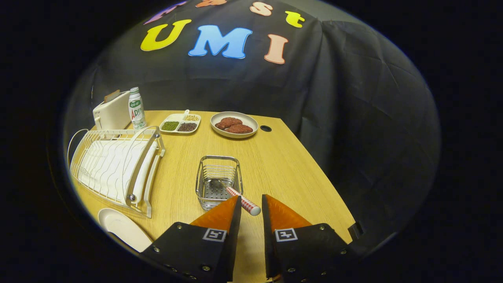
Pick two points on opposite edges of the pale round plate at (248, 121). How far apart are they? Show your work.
Actual size ≈ 19.6 cm
Edges: (210, 121), (257, 128)
Apparent size = sqrt((257 - 210)^2 + (128 - 121)^2) = 48 px
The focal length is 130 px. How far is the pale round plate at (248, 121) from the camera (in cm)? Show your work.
Distance = focal length * actual size / apparent size = 130 * 19.6 / 48 = 53.1 cm
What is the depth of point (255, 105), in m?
0.828
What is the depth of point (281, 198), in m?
0.280
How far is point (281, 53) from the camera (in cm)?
64.8
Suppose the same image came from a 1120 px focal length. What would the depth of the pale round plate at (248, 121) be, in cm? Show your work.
Distance = focal length * actual size / apparent size = 1120 * 19.6 / 48 = 457.3 cm
